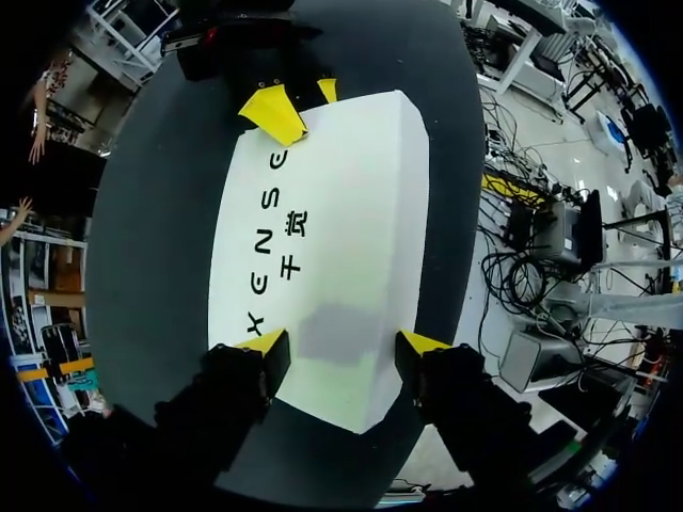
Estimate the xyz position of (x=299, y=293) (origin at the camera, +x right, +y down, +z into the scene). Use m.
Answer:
(-0.023, 0.023, 0.115)

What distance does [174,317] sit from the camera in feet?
0.654

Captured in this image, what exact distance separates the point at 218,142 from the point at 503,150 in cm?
126.0

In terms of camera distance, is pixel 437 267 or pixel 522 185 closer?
pixel 437 267

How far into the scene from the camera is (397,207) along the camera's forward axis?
0.331 ft

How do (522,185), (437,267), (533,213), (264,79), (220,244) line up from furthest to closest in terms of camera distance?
1. (522,185)
2. (533,213)
3. (437,267)
4. (220,244)
5. (264,79)

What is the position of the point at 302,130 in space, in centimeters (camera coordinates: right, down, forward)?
(-2.5, -7.3, 12.2)

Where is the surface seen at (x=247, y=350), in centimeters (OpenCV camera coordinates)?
(-4.2, 4.3, 8.4)

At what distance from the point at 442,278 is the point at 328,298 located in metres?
0.113

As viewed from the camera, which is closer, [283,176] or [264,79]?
[264,79]

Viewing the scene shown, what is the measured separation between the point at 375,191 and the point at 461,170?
130 millimetres

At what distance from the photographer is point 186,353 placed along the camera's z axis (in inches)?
7.67

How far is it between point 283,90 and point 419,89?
0.170 metres

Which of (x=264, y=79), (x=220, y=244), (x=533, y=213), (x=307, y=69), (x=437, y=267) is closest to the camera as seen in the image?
(x=264, y=79)

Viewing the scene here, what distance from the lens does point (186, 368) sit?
0.194m

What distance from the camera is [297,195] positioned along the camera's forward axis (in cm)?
12.2

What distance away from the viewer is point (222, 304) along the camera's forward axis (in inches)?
5.79

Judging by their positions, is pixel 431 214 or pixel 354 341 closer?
pixel 354 341

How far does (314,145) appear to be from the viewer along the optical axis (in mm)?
126

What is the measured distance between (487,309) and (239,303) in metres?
0.929

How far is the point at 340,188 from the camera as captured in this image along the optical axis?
0.112 metres

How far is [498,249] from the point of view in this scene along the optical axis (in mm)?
777

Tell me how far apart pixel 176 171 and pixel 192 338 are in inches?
8.02
